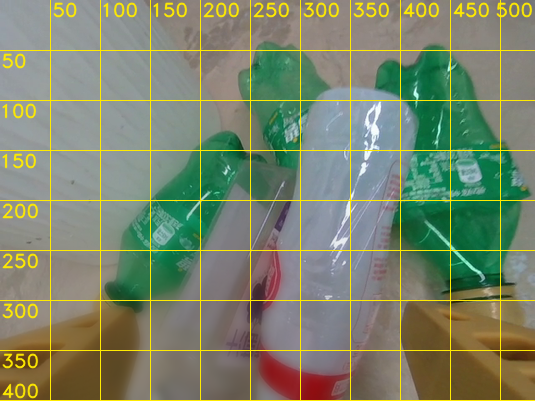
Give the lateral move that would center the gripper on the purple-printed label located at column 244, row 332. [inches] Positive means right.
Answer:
-0.5
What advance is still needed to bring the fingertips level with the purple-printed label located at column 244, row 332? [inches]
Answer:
2.2
